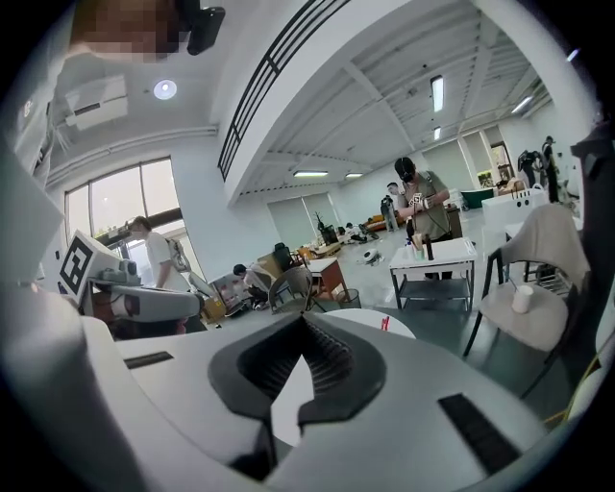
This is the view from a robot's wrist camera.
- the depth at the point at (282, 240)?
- It's about 14.8 feet away.
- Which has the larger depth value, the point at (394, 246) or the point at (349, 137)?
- I'd go with the point at (394, 246).
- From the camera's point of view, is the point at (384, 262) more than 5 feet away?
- yes
